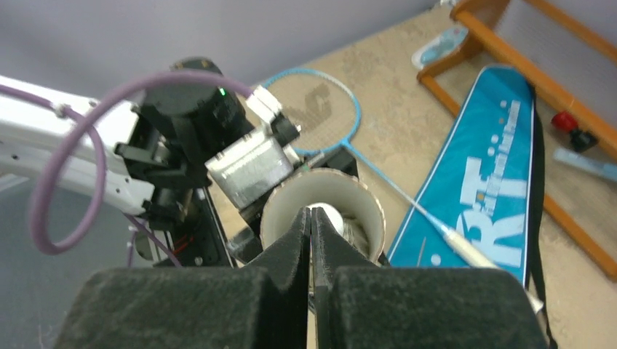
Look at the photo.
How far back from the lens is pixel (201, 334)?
3.0 centimetres
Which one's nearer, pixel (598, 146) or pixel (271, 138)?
pixel (271, 138)
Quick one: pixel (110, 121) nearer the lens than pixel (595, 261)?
yes
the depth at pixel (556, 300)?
48.4 centimetres
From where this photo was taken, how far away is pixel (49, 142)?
29.1 centimetres
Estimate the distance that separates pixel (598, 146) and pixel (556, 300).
29.1 centimetres
